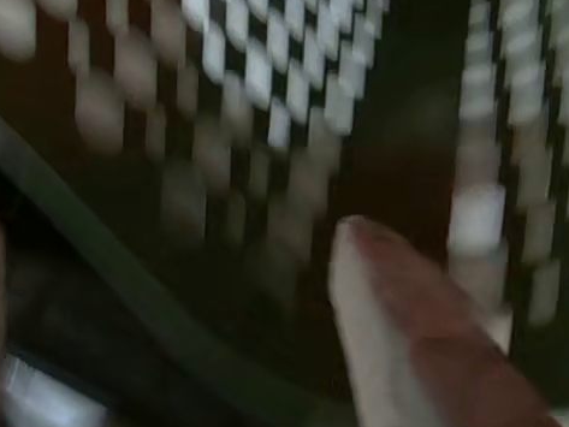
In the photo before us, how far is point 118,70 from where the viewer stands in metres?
0.250

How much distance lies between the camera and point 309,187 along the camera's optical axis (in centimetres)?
30.6

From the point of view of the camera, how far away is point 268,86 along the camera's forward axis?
0.317 metres

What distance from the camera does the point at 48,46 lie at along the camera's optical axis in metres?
0.228

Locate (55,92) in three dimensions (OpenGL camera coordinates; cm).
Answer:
(-6.6, 3.6, -22.3)

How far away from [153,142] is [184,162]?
0.045 ft

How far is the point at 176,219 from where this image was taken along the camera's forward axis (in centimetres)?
24.2

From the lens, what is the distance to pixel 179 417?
1.236 feet

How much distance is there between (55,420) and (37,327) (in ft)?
0.156

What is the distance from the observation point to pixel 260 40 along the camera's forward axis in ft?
1.066

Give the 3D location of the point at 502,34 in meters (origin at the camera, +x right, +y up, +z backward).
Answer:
(0.097, 0.083, -0.403)

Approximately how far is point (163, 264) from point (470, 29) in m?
0.255

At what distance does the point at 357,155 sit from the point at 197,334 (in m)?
0.137

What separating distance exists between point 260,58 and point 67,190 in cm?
13.2

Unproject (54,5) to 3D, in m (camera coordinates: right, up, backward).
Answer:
(-0.071, 0.065, -0.237)

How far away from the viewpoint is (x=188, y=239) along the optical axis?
0.794 feet

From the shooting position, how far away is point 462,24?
0.428 meters
